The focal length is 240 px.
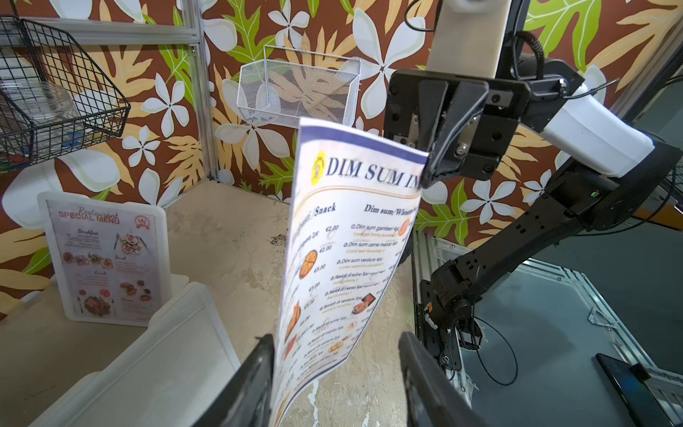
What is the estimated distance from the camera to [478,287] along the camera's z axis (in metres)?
0.457

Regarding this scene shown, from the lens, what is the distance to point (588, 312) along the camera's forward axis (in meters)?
0.681

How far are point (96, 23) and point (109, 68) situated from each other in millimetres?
74

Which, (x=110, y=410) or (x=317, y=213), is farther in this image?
(x=110, y=410)

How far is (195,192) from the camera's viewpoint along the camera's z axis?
0.743 metres

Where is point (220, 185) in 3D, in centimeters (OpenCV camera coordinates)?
(-39.8, -7.8, 79.9)

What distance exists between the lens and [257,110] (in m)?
0.565

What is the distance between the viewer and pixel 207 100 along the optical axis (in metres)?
0.729

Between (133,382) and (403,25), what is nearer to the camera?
(133,382)

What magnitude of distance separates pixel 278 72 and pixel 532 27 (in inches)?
23.00

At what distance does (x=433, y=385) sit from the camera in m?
0.068

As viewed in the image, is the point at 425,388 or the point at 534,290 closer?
the point at 425,388

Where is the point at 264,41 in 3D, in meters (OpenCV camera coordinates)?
(-0.196, -0.410, 0.617)

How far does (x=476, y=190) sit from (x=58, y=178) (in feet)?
3.126

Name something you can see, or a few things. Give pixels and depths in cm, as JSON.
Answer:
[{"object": "white plastic rack", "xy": [178, 354], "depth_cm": 27.3}]

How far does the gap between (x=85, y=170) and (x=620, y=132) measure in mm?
877

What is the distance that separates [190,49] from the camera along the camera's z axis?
643mm

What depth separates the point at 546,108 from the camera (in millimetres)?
249
